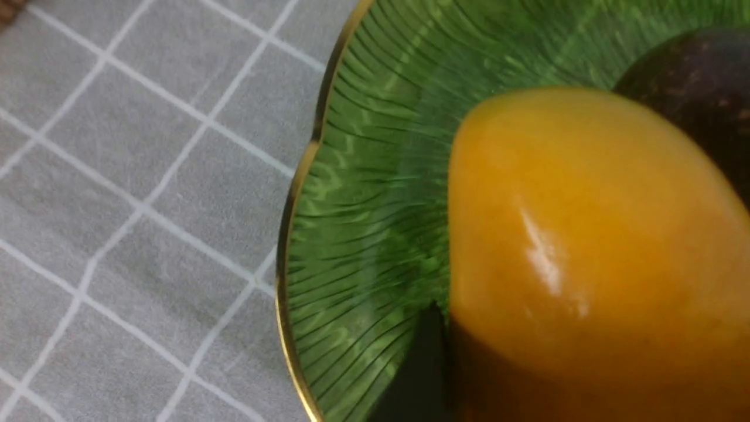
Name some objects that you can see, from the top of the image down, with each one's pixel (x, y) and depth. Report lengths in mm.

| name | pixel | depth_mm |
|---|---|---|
| gray checkered tablecloth | [150, 150] | 202 |
| green glass plate | [363, 247] | 180 |

